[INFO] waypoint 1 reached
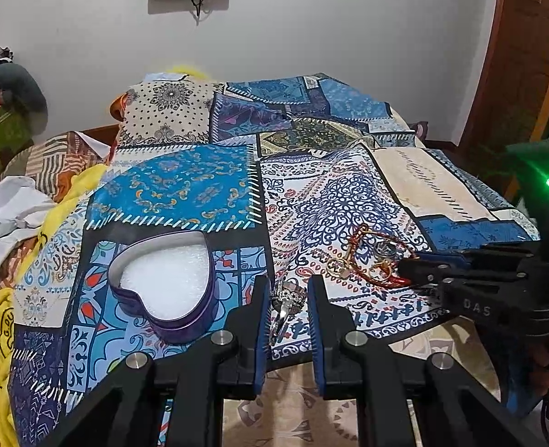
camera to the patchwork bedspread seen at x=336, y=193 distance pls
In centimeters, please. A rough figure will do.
It's about 30 cm away.
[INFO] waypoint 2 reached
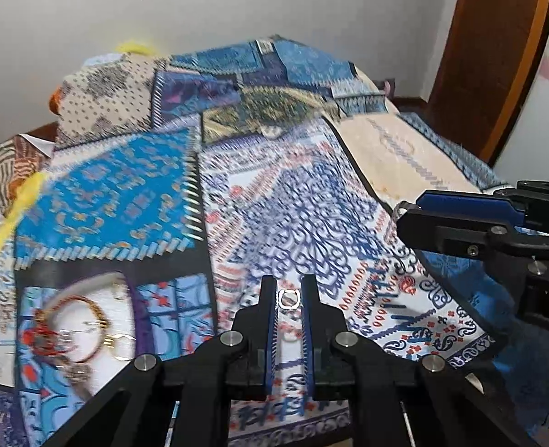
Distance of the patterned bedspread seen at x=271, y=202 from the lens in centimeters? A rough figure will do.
Close to 25 cm.
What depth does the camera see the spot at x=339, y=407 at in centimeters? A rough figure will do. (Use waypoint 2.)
12 cm from the camera.
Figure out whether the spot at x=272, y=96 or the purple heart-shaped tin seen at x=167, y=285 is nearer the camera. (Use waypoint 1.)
I'd say the purple heart-shaped tin seen at x=167, y=285.
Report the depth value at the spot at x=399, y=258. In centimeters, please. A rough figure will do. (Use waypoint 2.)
Looks like 19 cm.
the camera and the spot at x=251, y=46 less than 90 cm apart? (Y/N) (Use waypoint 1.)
N
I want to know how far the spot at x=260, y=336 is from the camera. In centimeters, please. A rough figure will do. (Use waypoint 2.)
Close to 8 cm.
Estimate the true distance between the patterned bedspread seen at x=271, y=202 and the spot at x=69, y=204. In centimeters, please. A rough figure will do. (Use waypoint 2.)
Roughly 22 cm.
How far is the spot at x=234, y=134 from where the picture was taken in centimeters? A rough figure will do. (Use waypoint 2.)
Roughly 34 cm.
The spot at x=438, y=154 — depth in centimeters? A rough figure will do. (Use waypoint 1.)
48 cm or so.
